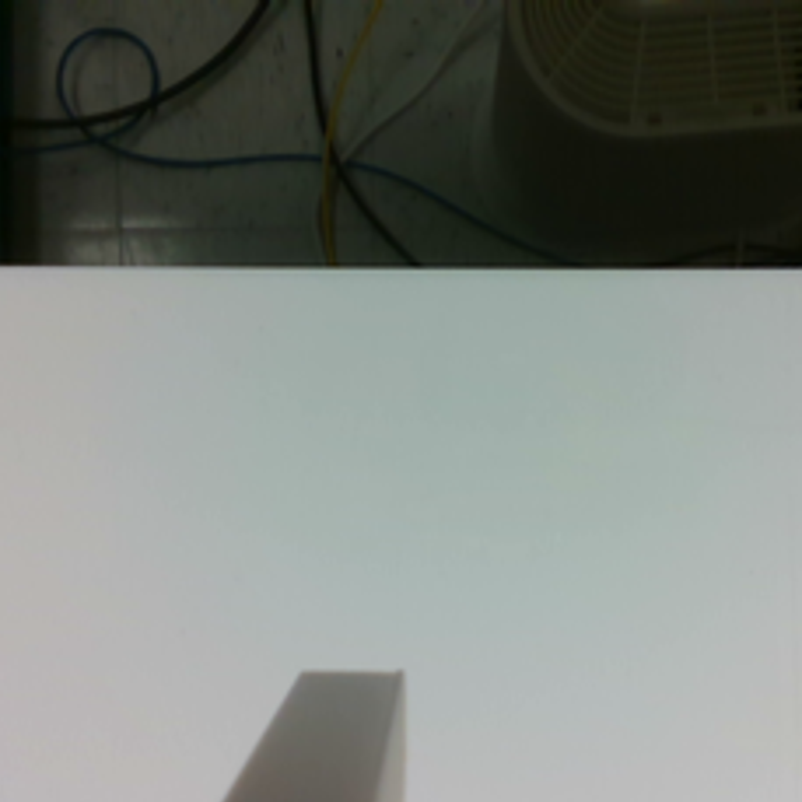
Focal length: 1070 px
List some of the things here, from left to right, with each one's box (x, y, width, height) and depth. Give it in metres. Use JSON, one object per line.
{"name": "black cable", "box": [301, 0, 119, 266], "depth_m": 1.285}
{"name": "black cable", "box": [641, 242, 161, 28], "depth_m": 1.275}

